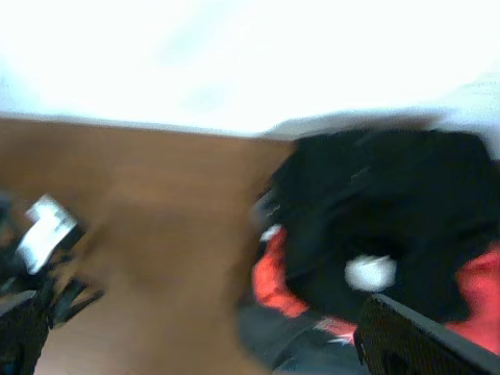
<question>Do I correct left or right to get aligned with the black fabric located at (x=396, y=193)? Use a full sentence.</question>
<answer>To line up with the black fabric located at (x=396, y=193), the gripper must shift right.</answer>
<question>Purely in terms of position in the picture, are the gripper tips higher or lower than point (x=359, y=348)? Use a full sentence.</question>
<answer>The gripper tips are higher in the picture.</answer>
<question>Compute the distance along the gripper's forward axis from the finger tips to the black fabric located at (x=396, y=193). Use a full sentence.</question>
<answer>The forward offset of the black fabric located at (x=396, y=193) from the gripper's fingertips along the gripper's pointing direction is 22.5 cm.</answer>
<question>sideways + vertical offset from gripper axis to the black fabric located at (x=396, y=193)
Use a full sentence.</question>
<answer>The in-plane displacement from the gripper axis to the black fabric located at (x=396, y=193) amounts to 18.8 cm to the right and 7.1 cm down.</answer>
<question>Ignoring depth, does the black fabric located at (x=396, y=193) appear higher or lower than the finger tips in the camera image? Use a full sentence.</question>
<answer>The black fabric located at (x=396, y=193) is higher in the camera image.</answer>
